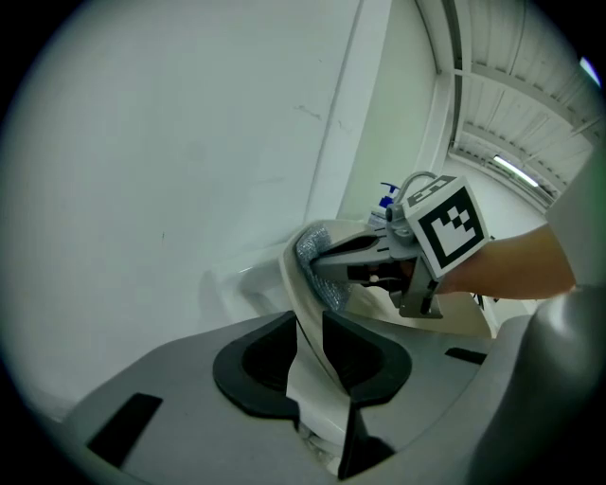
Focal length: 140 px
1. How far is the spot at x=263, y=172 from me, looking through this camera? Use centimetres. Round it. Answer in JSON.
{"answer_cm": 15}
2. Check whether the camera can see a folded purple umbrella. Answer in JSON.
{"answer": false}
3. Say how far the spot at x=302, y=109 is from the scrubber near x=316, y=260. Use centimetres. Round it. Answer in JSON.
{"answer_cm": 19}
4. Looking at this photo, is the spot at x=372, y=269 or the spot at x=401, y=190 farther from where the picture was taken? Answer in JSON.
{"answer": "spot at x=401, y=190"}
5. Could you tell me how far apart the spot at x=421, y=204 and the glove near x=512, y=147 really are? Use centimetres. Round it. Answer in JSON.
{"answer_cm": null}
